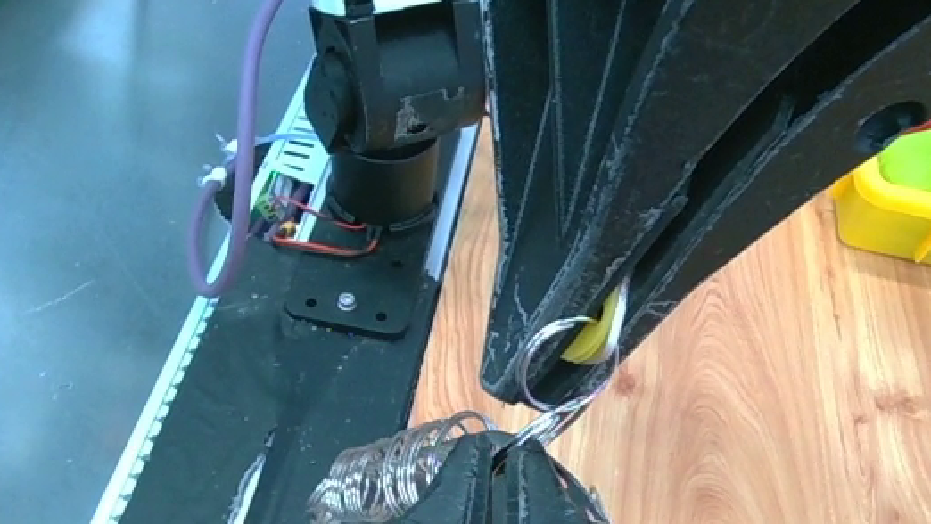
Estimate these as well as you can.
Operator: If the yellow tag near <589, 335> is pushed straight away from the keys near <378, 471>, which way does the yellow tag near <589, 335> slide in the image, left or right?
Robot: right
Operator: Coming at the yellow tag near <589, 335> from the same side as the keys near <378, 471>: is that the right or left in the camera image?
Robot: left
